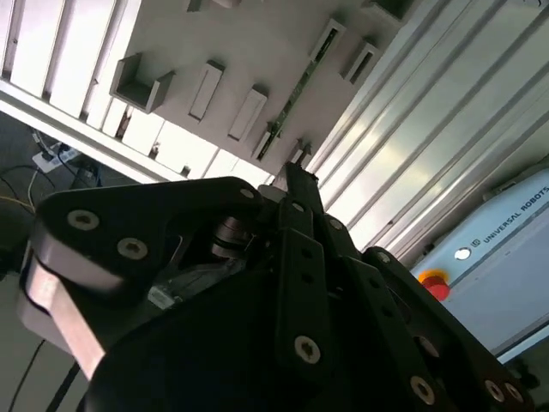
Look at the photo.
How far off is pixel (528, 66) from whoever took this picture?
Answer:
31.0 centimetres
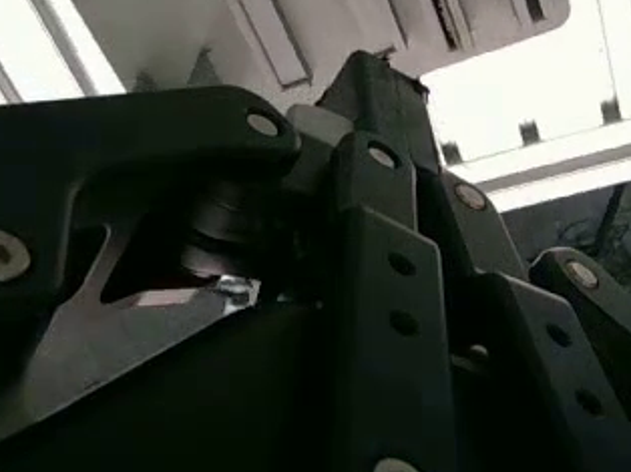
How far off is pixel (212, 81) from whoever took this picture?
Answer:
35.9 centimetres
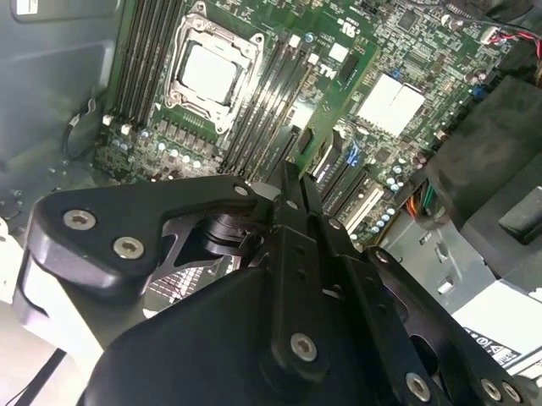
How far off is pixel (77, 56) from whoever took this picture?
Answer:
27.2 centimetres
